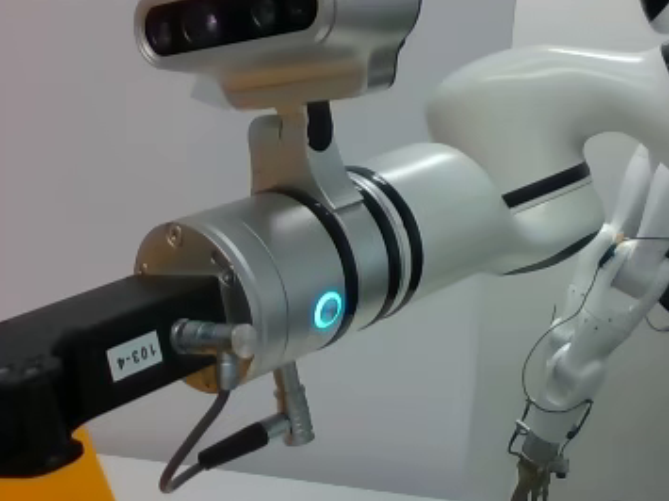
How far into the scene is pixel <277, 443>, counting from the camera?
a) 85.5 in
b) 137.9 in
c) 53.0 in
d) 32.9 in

d) 32.9 in

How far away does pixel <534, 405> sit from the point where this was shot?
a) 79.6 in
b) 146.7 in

a) 79.6 in

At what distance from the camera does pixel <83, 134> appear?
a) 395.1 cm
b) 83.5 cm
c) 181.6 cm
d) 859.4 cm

b) 83.5 cm

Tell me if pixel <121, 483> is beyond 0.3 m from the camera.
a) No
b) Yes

b) Yes

